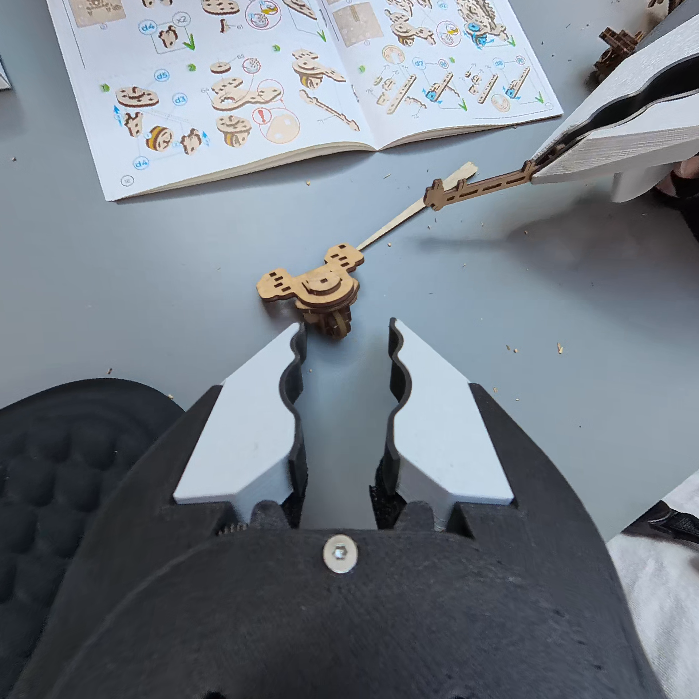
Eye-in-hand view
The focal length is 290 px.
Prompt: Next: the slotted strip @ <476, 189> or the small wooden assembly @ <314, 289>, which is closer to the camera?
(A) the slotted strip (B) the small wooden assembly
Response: (B)

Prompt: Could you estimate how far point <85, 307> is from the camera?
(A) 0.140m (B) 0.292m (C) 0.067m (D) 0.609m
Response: (A)

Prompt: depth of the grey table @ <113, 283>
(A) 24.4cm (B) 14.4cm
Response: (B)

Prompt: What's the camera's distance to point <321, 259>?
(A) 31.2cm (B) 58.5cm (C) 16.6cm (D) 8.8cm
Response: (C)

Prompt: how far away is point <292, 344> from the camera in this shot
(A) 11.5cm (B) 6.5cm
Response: (A)

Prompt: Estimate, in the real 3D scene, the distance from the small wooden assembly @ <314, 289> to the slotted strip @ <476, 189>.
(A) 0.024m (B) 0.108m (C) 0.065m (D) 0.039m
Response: (B)

